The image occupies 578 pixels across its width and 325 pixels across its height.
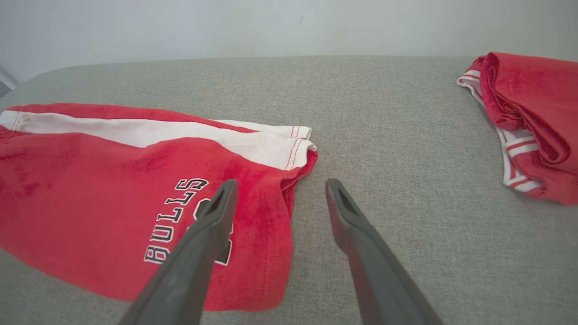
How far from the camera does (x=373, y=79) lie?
0.273m

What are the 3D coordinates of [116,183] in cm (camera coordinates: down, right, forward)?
(1.8, -14.0, 17.9)

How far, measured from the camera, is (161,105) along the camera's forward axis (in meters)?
0.278

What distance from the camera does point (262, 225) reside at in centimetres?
15.6

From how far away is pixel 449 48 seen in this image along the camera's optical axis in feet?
1.357

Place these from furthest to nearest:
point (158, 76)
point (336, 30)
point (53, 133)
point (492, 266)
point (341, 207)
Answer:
point (336, 30), point (158, 76), point (53, 133), point (492, 266), point (341, 207)

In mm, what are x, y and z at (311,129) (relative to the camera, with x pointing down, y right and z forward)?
(-32, 25, 218)

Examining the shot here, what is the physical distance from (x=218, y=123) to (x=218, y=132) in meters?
0.017

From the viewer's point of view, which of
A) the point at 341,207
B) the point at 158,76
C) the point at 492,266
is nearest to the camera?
the point at 341,207

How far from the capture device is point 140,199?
167 millimetres

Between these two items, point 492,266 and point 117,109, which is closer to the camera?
point 492,266

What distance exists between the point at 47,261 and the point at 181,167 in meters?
0.114

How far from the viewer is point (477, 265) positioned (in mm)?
142

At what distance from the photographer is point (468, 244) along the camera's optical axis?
150 mm

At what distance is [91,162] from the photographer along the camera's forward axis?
192 mm

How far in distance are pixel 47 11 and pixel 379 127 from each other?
79.0 centimetres

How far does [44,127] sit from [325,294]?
0.292 meters

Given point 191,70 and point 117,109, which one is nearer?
point 117,109

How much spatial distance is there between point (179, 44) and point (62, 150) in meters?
0.414

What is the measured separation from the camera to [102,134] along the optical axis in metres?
0.204

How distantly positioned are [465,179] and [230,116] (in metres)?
0.234

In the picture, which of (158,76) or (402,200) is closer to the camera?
(402,200)

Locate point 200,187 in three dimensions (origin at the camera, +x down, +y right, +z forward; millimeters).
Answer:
(18, -61, 156)
